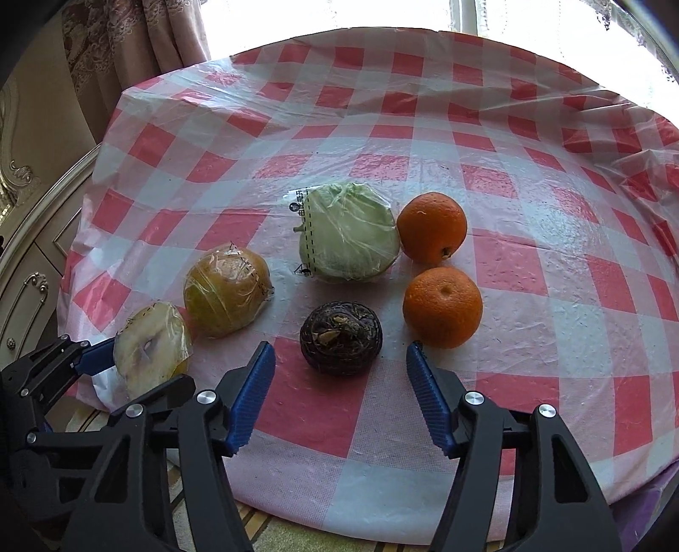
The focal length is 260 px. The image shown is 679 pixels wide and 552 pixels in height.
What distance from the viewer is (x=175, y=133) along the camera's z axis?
0.278 metres

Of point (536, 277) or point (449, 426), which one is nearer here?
point (449, 426)

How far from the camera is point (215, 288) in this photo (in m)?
0.138

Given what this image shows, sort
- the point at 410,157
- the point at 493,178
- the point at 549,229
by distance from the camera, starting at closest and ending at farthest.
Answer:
the point at 549,229 < the point at 493,178 < the point at 410,157

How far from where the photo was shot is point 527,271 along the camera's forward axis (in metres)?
0.151

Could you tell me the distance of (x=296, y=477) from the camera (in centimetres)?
9.8

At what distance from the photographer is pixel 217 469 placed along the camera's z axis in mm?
47

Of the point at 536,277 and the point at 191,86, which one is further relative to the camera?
the point at 191,86

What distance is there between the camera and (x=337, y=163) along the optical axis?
26.3 cm

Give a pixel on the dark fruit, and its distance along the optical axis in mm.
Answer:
[340, 337], 118 mm

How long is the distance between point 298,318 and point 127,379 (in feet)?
0.385

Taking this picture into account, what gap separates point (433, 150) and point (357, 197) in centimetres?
18.5

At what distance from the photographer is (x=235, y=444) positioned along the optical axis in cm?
6.2

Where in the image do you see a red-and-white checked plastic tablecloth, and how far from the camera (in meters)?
(530, 271), 0.150 meters

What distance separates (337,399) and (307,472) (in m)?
0.041

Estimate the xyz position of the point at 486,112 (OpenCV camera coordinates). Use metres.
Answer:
(0.252, -0.294, 0.331)

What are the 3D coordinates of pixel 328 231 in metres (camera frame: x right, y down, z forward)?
(-0.007, -0.027, 0.141)

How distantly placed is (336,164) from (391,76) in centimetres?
28.2

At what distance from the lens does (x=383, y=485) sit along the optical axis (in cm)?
9.2
